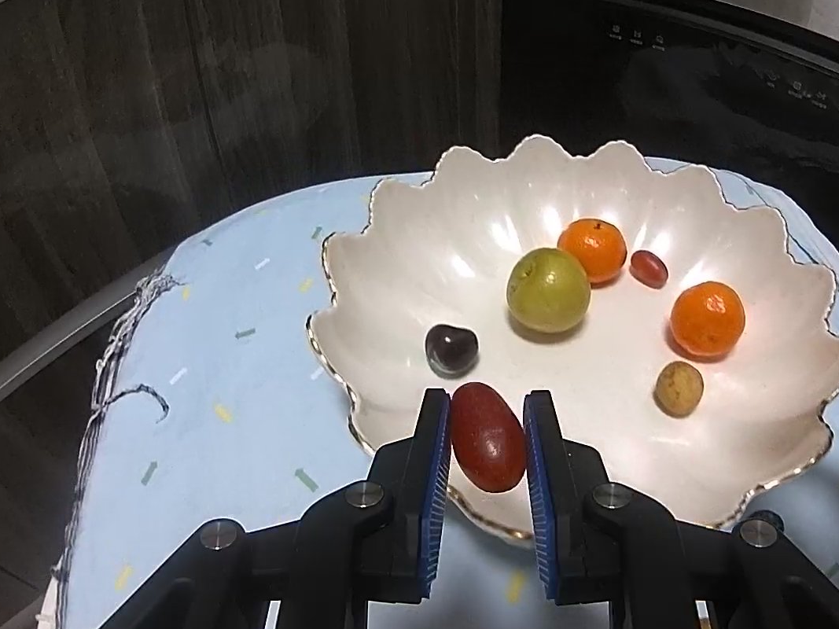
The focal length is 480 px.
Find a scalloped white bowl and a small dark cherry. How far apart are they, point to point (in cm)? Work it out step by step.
Scalloped white bowl: pixel (798, 454), depth ≈ 15.7 cm
Small dark cherry: pixel (451, 350), depth ≈ 25.2 cm
Gap in the image plane ≈ 14.9 cm
Depth gap = 25.2 - 15.7 = 9.5 cm
Total distance = sqrt(gap in the image plane^2 + depth gap^2) = sqrt(14.9^2 + 9.5^2) = 17.7 cm
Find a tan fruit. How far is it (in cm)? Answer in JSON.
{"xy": [677, 388], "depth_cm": 23.0}
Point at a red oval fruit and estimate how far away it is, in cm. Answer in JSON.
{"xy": [487, 448], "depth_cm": 10.3}
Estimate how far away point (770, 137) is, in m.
0.434
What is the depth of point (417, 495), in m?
0.076
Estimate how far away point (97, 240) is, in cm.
36.3
